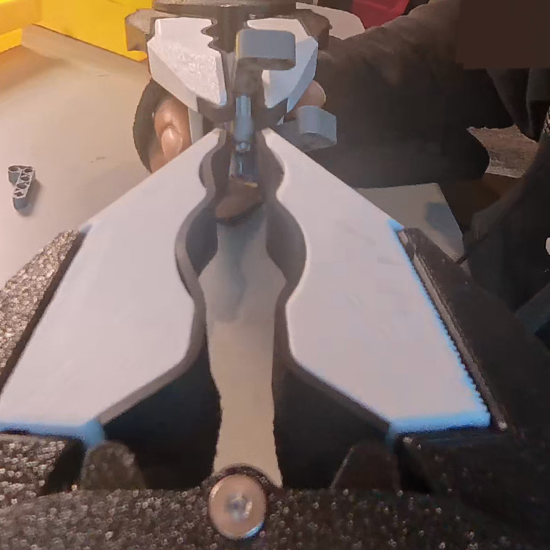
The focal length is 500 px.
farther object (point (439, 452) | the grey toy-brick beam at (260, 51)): The grey toy-brick beam at (260, 51)
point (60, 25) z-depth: 43.2 cm
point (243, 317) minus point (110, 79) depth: -13.6 cm
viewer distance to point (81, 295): 8.3 cm
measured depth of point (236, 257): 29.2 cm
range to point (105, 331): 7.7 cm
